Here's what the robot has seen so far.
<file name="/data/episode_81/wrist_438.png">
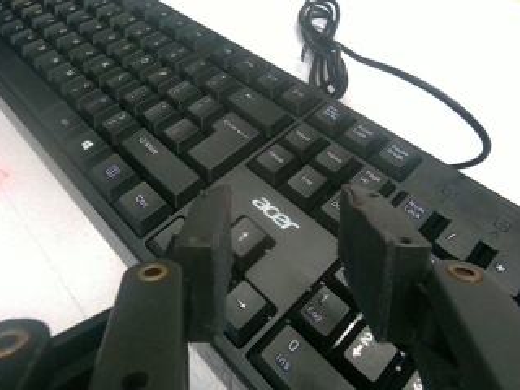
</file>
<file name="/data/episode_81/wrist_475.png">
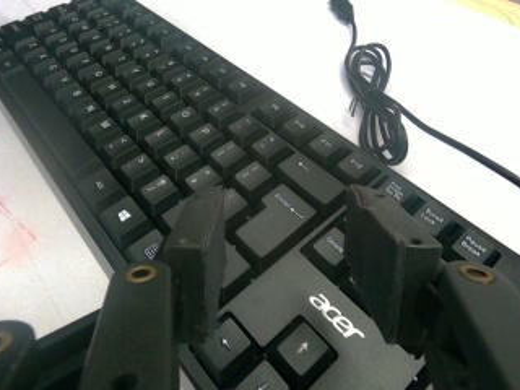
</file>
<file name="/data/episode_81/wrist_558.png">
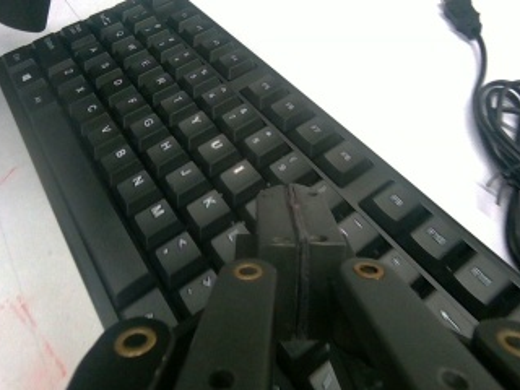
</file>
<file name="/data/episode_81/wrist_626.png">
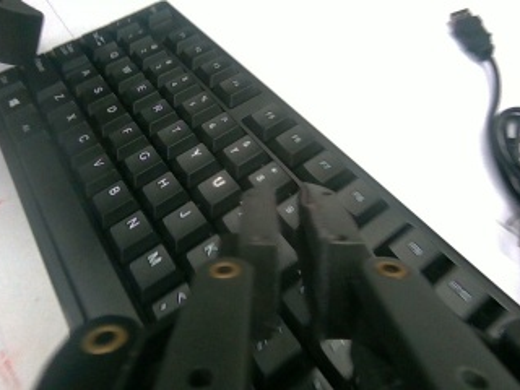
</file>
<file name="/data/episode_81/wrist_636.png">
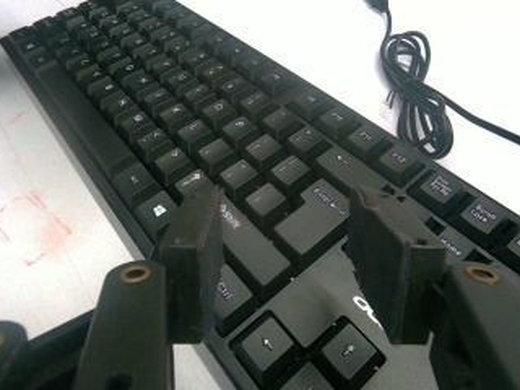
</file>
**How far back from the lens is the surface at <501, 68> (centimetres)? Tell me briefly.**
Looks like 23.8 cm.

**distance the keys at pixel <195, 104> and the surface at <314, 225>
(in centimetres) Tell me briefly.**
~9.8 cm

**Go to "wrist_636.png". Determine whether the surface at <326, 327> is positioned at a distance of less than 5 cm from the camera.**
No.

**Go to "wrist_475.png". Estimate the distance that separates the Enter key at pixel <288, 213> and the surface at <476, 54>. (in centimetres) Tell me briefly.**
Just about 22.9 cm.

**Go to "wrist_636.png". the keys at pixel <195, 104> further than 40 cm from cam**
No.

